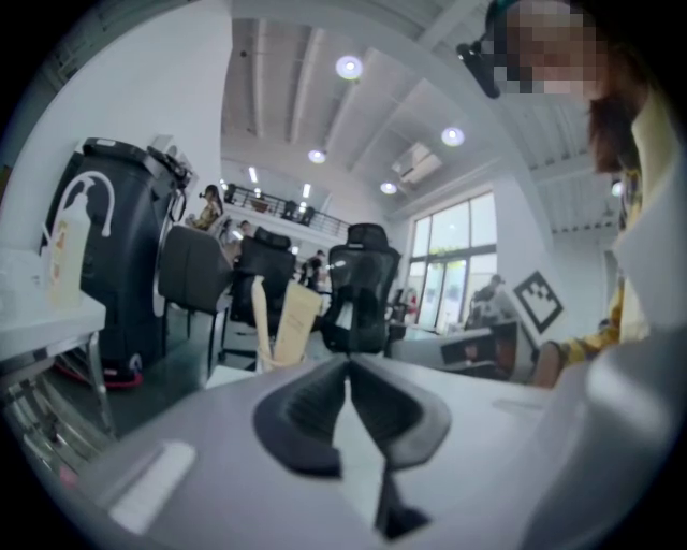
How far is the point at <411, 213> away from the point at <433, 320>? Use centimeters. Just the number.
413
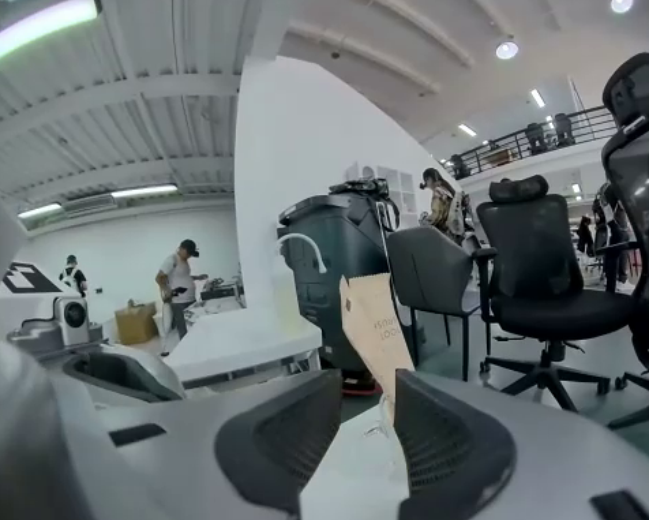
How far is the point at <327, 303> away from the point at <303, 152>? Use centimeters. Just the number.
174
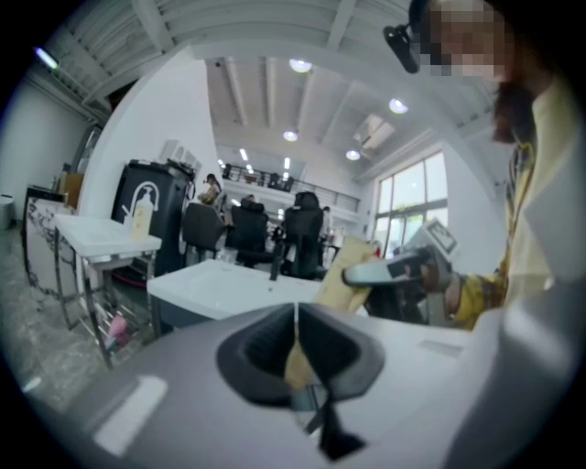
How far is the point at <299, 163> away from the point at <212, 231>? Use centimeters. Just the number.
624
